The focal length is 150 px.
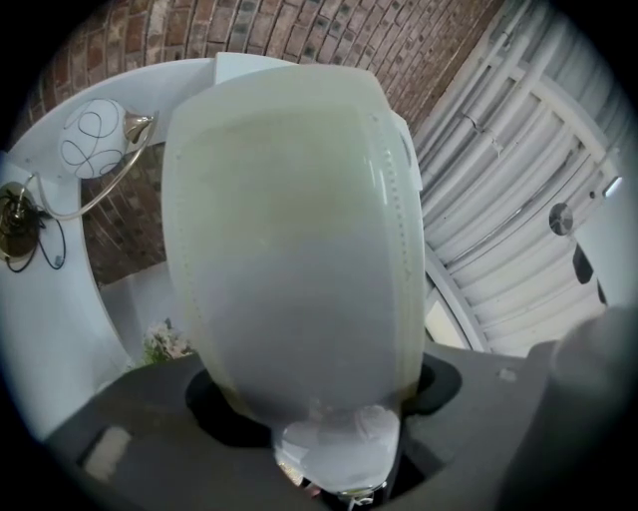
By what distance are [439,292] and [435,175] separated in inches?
41.19

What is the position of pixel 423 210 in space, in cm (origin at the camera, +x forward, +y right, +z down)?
(96.9, 75.3, -35.4)

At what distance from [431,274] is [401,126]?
1.287m

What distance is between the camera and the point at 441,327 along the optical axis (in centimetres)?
114.9

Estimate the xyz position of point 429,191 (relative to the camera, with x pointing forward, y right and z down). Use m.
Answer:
(0.927, 0.798, -0.495)

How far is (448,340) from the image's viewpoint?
1096 mm

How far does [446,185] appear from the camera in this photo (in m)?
0.775

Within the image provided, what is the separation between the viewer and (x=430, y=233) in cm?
131.0

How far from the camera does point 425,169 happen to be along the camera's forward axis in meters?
0.855

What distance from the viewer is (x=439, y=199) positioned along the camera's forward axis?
86.3 cm

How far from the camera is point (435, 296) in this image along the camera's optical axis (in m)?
1.165

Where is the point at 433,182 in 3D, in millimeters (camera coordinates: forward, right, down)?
(879, 808, -549)

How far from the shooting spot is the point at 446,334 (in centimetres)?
111.0

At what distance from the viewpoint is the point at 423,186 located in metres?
0.922
